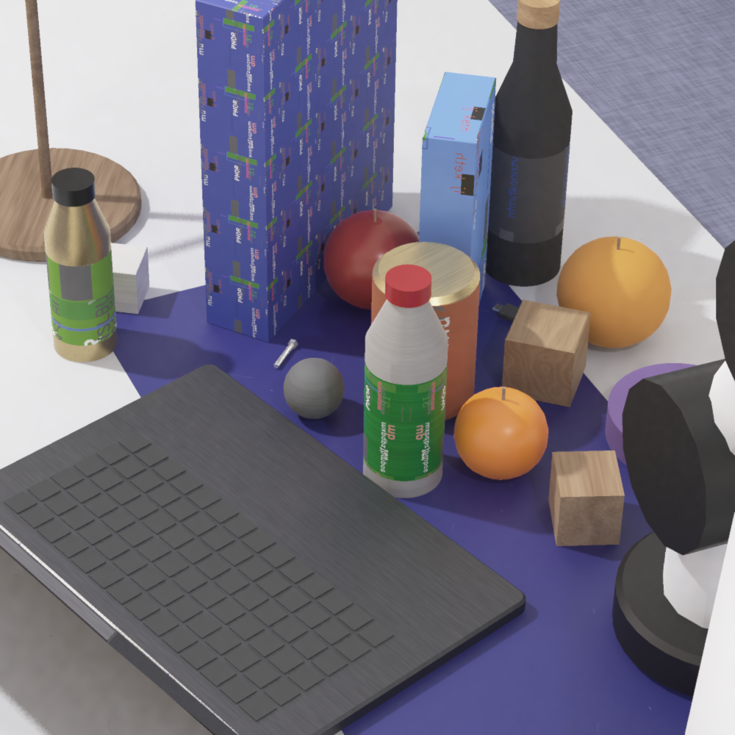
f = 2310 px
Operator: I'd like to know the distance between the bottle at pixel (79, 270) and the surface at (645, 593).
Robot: 0.47 meters
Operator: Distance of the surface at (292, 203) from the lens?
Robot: 1.66 meters
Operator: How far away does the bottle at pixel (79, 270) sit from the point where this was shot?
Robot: 1.62 meters
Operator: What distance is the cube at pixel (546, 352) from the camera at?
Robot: 1.61 meters
